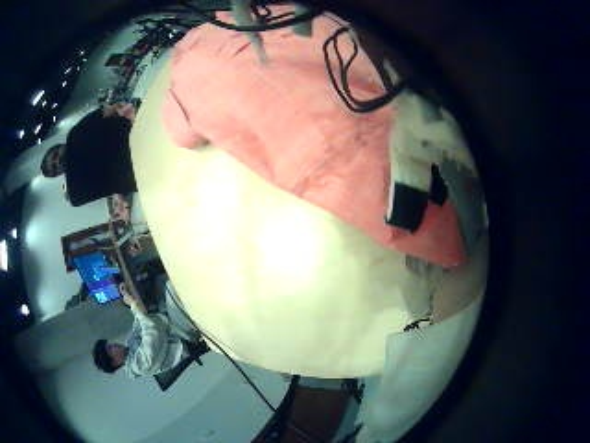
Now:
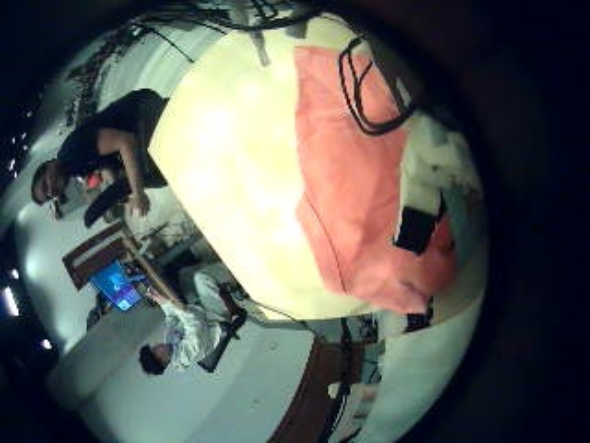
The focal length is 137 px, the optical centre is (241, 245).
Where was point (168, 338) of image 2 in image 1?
[130, 342]
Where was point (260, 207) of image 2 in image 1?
[178, 176]
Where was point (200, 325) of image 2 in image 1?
[156, 336]
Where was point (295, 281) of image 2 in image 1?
[222, 301]
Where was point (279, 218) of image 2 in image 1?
[193, 188]
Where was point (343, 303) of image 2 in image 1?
[301, 359]
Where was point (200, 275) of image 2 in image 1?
[169, 284]
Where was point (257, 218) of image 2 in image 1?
[176, 193]
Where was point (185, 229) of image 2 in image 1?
hidden
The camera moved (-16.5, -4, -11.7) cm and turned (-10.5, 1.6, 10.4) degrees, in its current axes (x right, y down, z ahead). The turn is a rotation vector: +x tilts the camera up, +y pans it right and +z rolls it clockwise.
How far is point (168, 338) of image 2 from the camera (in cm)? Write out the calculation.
Same point in image 1: (130, 342)
Lens distortion: too large to triangulate
Estimated depth ~ 103.7 cm
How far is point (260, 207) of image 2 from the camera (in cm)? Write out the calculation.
Same point in image 1: (178, 176)
Lens distortion: too large to triangulate
Estimated depth ~ 28.3 cm
